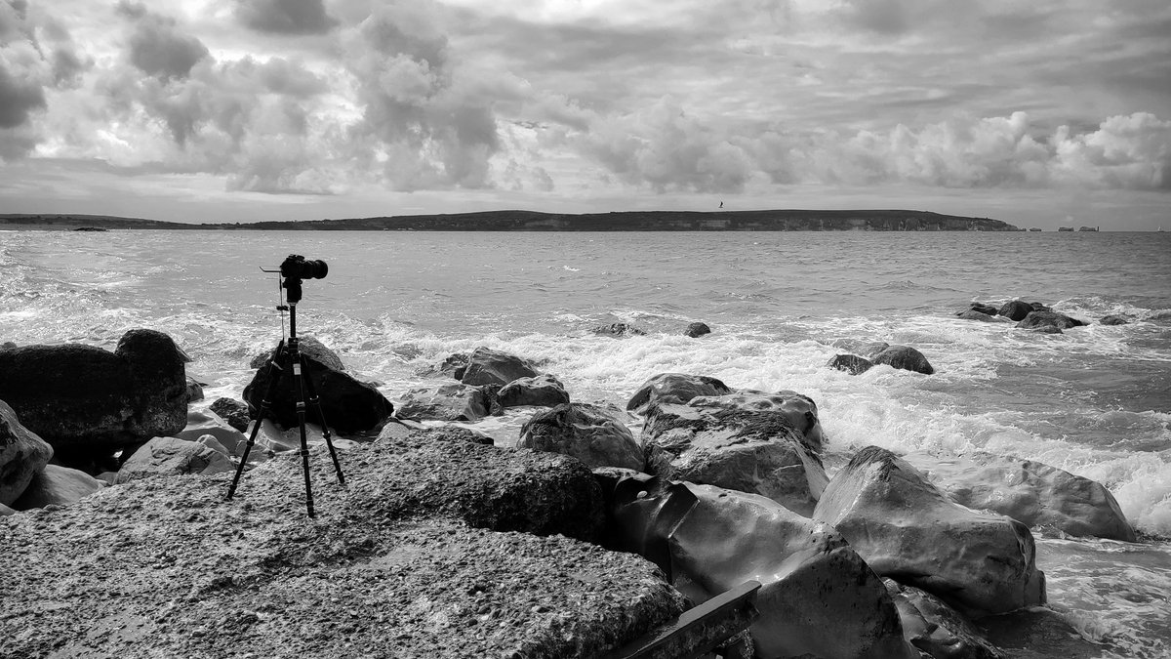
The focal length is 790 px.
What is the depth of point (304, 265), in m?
4.754
